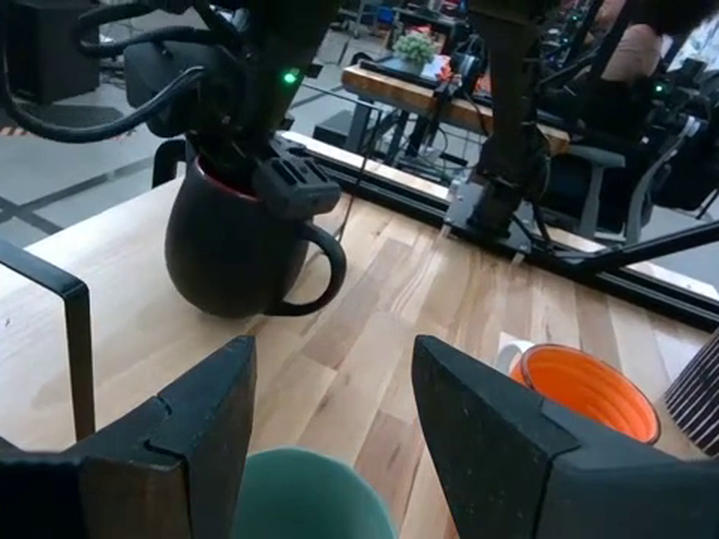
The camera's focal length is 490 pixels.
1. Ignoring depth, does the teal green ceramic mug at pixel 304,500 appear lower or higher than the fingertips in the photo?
lower
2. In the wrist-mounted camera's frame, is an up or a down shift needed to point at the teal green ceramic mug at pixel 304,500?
down
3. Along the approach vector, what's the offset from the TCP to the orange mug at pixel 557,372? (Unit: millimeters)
203
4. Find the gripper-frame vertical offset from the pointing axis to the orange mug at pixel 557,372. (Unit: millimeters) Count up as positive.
-127
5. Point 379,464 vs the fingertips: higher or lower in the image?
lower
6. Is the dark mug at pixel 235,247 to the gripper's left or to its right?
left
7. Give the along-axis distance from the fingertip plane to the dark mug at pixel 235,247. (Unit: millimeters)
208
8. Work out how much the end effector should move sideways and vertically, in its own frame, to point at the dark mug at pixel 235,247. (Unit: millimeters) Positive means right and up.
-51, -37
